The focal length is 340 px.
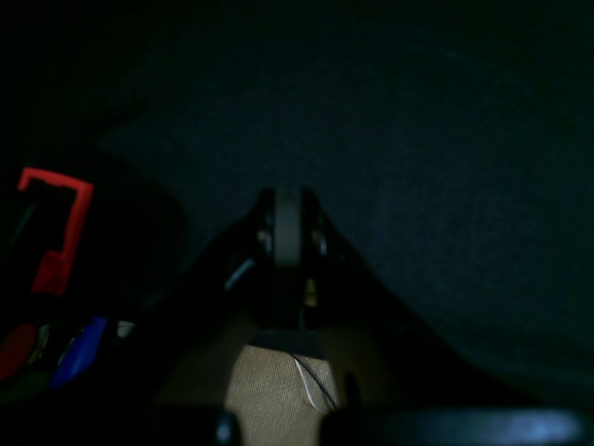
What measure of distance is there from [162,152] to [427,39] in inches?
5.54

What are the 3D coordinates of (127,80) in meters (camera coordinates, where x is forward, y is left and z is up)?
(0.162, 0.084, 0.070)

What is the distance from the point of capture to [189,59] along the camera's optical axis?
0.535 ft

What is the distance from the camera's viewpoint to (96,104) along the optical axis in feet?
0.53

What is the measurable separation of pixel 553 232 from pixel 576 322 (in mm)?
47

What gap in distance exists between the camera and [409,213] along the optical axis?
16.8 cm

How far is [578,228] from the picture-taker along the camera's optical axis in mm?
170

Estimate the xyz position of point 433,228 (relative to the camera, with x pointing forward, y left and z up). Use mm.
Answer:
(168, -67, -3)

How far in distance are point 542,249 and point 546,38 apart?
0.339 feet

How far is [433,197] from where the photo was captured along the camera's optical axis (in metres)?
0.17

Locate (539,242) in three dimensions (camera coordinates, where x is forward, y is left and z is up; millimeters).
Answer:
(170, -120, -10)

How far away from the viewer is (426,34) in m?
0.17

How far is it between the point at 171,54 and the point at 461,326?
19.6 cm

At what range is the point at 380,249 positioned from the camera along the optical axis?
0.549 ft

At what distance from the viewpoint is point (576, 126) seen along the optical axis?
0.17 meters

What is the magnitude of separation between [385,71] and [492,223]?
0.300ft

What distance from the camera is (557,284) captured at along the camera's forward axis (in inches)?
6.71

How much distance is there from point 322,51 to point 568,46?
0.12 m
